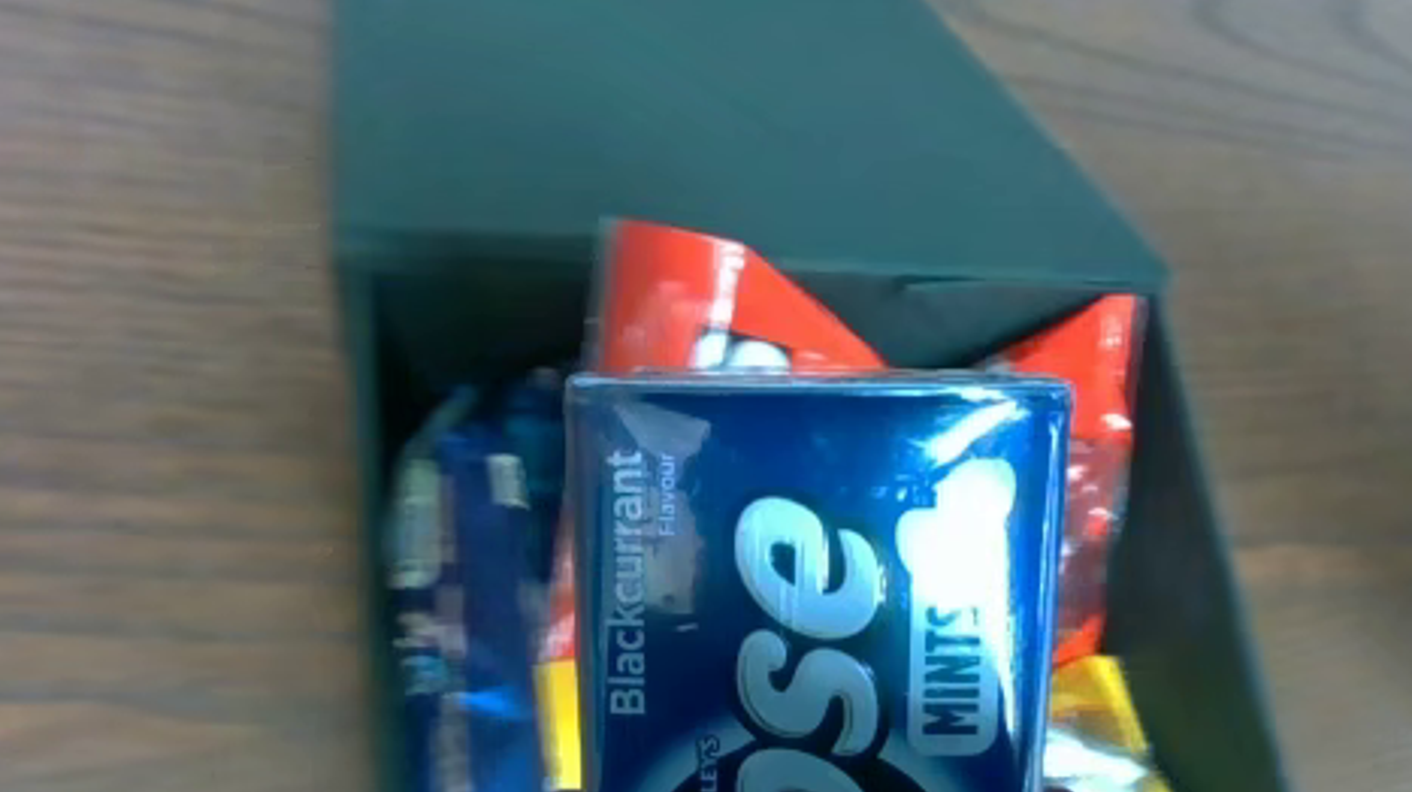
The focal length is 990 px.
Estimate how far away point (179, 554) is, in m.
0.231
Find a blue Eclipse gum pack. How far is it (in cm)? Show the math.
Position in the image: (823, 512)
Edge pixels: (585, 707), (1044, 707)
Apparent span = 1044 - 585 = 459 px
True span ≈ 3.5 cm
Distance = focal length * true span / apparent span = 990 * 3.5 / 459 = 7.5 cm
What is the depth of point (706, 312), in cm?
20.5
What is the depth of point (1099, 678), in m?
0.269
